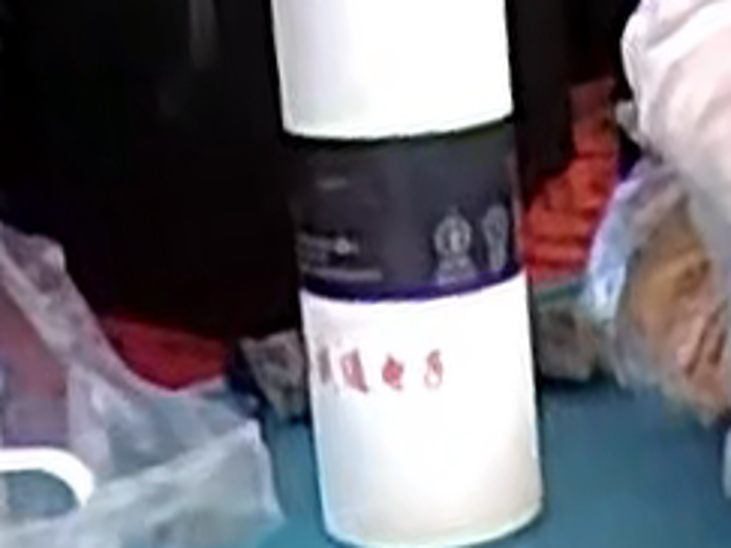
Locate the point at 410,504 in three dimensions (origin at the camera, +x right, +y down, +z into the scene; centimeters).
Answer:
(1.7, 8.6, 88.5)

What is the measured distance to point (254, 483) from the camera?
2.569 ft

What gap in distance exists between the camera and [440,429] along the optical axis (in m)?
0.872

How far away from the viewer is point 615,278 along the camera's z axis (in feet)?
3.413

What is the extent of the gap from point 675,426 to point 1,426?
12.02 inches

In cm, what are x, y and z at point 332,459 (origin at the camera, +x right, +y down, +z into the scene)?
(-1.2, 6.9, 89.2)

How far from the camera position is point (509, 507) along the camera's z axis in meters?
0.893

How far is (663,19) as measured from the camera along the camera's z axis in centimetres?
87.8

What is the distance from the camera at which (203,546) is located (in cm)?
78.7

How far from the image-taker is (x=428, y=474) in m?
0.879

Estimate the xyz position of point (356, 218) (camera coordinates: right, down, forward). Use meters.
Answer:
(-0.003, -0.020, 0.863)

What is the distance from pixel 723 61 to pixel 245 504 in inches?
9.62

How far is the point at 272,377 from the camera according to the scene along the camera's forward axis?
1.099 m

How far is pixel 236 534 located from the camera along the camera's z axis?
2.585ft
